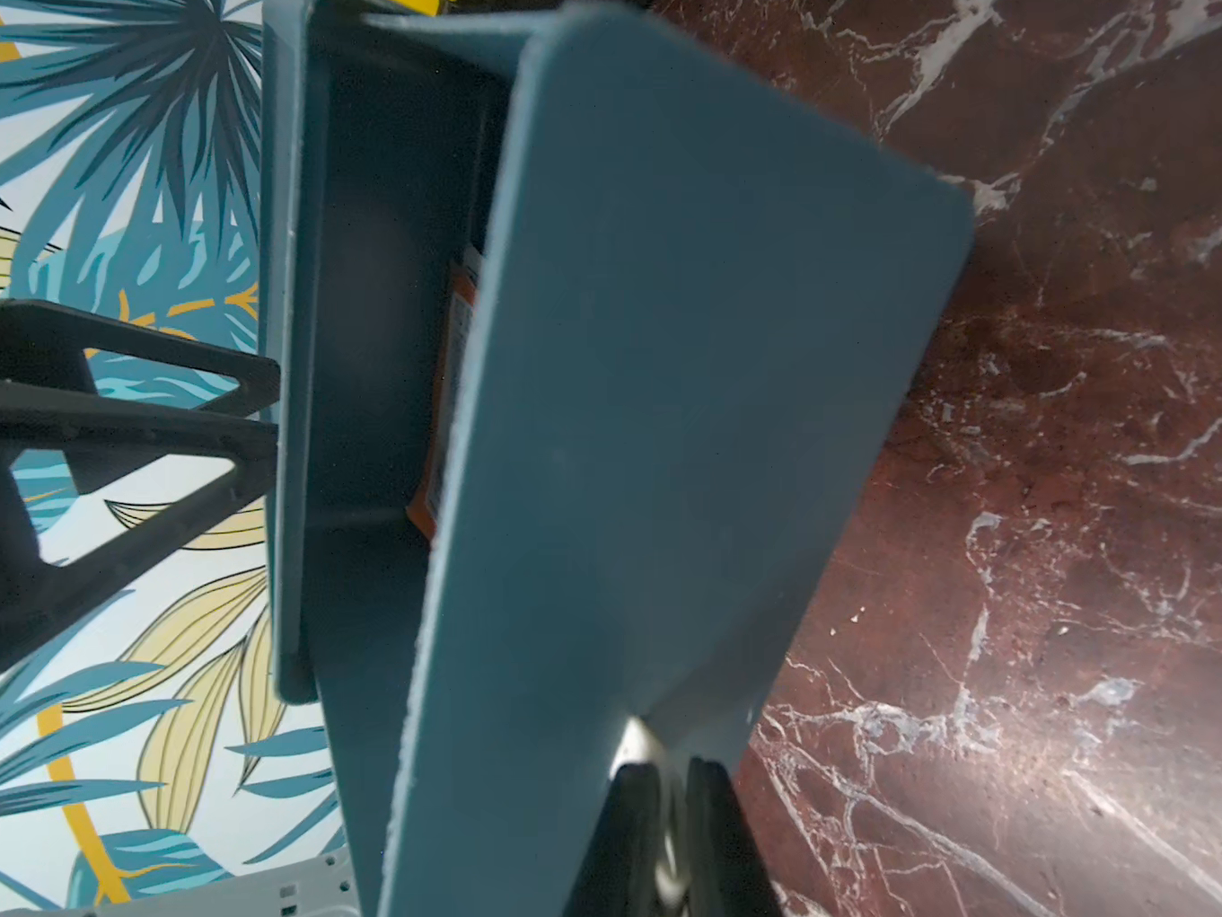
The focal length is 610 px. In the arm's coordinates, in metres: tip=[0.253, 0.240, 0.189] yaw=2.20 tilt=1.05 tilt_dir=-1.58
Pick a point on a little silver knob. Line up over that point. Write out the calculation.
Little silver knob: pixel (638, 745)
Where the gripper would land: (1119, 642)
Error right in the picture ~ -0.005 m
Error up in the picture ~ 0.006 m (as if seen from straight overhead; perspective puts the point's pixel below the landing spot)
Picture right, in the arm's axes = (cos(yaw), sin(yaw)) = (cos(2.20), sin(2.20)) = (-0.589, 0.808)
Picture up, in the arm's axes = (-sin(yaw), cos(yaw)) = (-0.808, -0.589)
Move = error right * picture right + error up * picture up = -0.005 * (-0.589, 0.808) + 0.006 * (-0.808, -0.589) = (-0.002, -0.008) m
New position = tip + move = (0.253, 0.240) + (-0.002, -0.008) = (0.251, 0.232) m
Distance to move = sqrt((-0.002)**2 + (-0.008)**2) = 0.008 m
Lined up already (within 0.02 m)? 0.008 < 0.02, so yes
